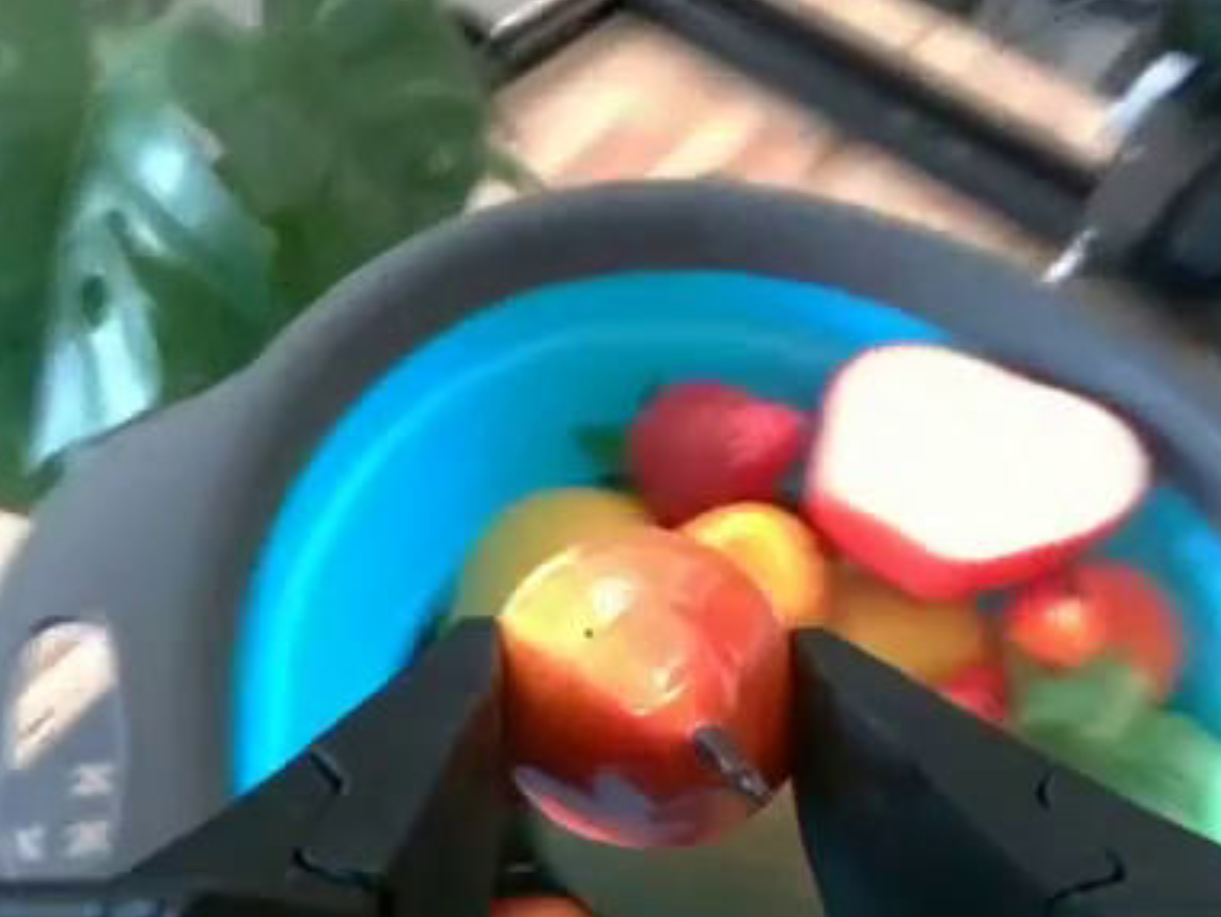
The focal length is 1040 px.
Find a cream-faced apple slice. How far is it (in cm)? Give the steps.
Location: (979, 469)
Opposite edges: (821, 429), (1103, 535)
Apparent size = √((1103 − 821)² + (535 − 429)²) = 301 px
Physical size ≈ 5.1 cm
Distance from the camera = focal length × physical size / apparent size = 1040 × 5.1 / 301 = 17.6 cm
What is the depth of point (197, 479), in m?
0.147
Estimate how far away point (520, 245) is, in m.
0.195
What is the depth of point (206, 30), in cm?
19.9
